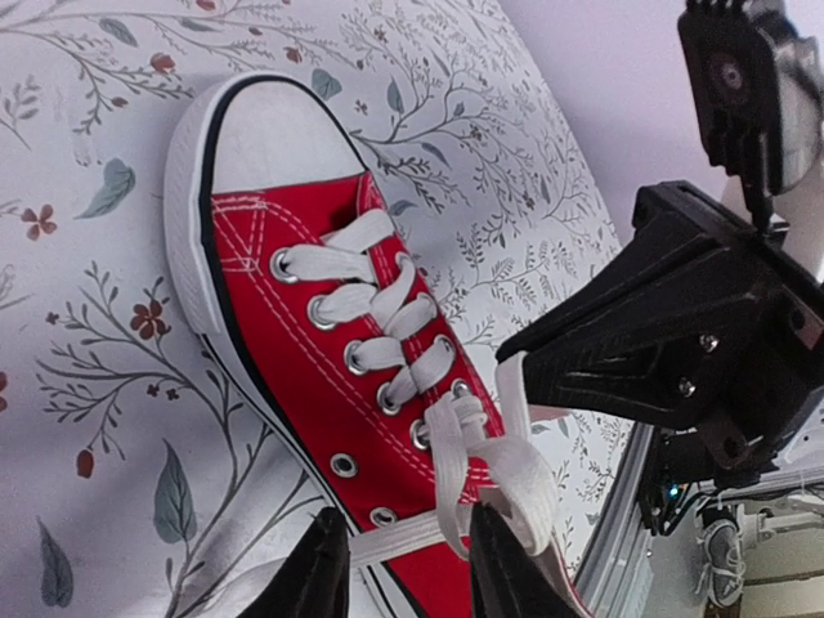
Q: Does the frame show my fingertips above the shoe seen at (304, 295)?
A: No
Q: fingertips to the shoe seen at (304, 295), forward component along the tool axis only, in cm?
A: ~4.4cm
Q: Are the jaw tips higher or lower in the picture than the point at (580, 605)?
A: Higher
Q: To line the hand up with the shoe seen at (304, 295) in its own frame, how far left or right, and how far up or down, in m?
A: Left by 0.029m and up by 0.039m
